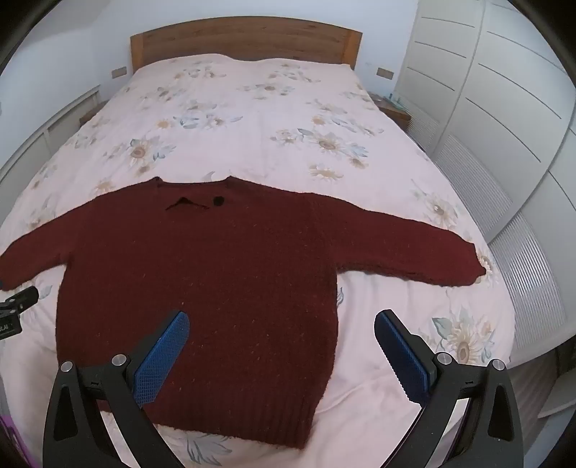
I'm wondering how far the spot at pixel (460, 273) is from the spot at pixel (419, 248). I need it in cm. Best guess: 13.6 cm.
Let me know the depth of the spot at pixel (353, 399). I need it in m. It's 0.246 m away.
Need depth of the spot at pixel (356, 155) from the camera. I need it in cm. About 60.2 cm from the camera.
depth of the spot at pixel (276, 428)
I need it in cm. Depth: 21.2 cm.
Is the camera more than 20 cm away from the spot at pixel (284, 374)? yes
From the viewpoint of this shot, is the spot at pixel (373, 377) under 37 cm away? yes
